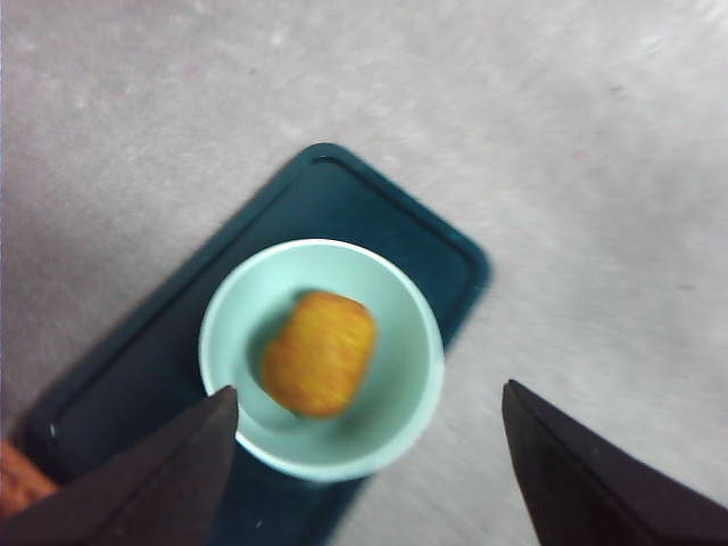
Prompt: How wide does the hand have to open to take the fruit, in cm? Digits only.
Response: 5.3

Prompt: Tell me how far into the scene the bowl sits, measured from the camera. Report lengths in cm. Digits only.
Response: 27.5

